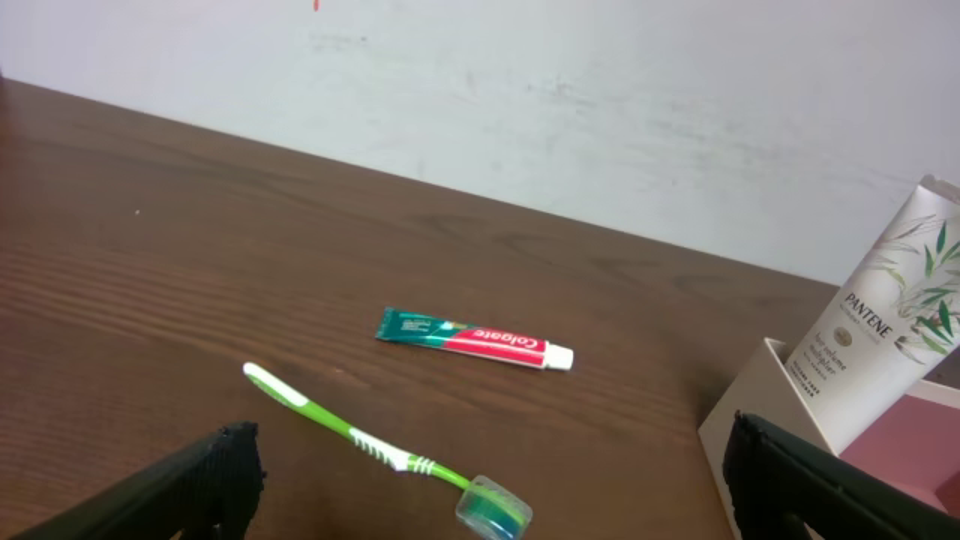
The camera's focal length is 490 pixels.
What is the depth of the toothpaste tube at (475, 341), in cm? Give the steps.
Actual size ≈ 14.5 cm
Endpoints: (382, 323), (571, 361)
Size in pixels = √((571 − 382)² + (361 − 323)²) = 193 px
Depth = focal length × actual size / size in pixels = 490 × 14.5 / 193 = 36.8 cm
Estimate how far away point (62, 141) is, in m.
0.488
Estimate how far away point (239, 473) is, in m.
0.088
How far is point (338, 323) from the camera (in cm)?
36.3
